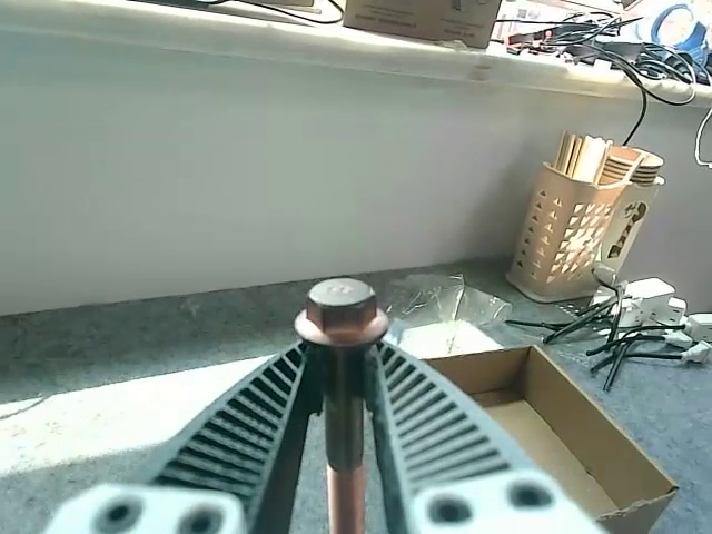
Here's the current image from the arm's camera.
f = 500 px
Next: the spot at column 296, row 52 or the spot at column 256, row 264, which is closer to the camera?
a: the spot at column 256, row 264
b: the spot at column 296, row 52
b
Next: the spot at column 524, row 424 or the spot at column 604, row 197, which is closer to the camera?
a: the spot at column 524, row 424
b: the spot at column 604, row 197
a
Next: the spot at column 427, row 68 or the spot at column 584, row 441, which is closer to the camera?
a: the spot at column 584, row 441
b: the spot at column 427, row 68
a
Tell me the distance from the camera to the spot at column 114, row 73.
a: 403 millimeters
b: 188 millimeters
a
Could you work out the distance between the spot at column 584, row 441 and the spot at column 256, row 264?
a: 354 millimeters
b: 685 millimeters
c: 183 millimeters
a
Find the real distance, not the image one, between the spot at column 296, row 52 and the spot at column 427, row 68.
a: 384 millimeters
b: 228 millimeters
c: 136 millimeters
c
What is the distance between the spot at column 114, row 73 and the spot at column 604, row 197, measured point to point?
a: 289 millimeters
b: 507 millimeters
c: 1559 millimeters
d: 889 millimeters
b
